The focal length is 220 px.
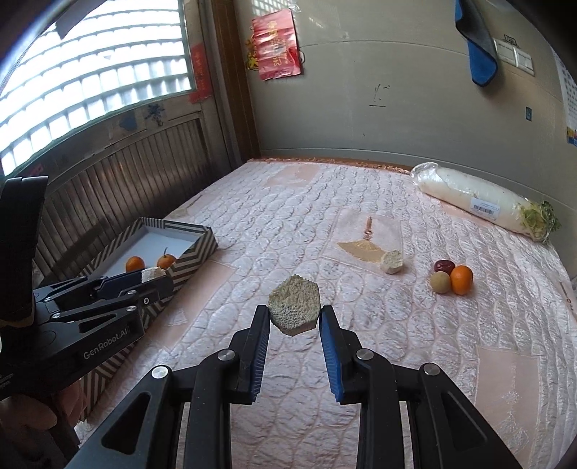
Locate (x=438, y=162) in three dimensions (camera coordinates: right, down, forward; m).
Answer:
(0.493, -0.312, 0.568)

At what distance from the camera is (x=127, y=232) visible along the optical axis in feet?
1.179

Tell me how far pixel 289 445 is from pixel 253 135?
35.89 inches

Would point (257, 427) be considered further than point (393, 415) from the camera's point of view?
Yes

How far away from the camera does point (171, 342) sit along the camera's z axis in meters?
0.203

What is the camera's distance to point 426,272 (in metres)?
0.231

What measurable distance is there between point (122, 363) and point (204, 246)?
194 millimetres

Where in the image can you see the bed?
[397, 361]

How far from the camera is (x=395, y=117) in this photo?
1.799 ft

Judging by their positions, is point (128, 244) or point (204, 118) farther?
point (204, 118)

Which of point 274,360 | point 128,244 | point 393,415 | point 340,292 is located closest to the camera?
point 393,415

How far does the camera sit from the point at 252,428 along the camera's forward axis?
0.134 metres

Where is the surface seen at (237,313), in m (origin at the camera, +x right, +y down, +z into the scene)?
(-0.056, 0.062, 0.227)

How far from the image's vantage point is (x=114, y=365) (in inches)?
6.66

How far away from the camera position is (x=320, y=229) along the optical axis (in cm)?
32.4

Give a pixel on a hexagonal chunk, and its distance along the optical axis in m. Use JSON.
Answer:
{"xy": [295, 308], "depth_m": 0.114}

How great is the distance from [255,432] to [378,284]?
7.54 inches

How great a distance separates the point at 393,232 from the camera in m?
0.299

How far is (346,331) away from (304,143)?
78.8 centimetres
